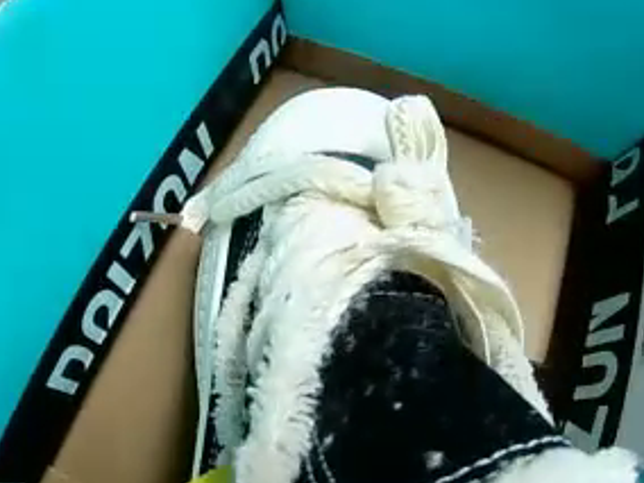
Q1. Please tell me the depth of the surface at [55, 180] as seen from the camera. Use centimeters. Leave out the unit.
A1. 11.5

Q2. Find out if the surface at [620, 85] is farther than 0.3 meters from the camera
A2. no

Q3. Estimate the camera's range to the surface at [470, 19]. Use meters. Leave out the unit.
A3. 0.185

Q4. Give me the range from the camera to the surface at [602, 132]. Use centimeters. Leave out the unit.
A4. 20.6

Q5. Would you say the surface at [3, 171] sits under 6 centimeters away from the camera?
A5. no

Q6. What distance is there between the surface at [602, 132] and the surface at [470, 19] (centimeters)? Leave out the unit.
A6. 8.7

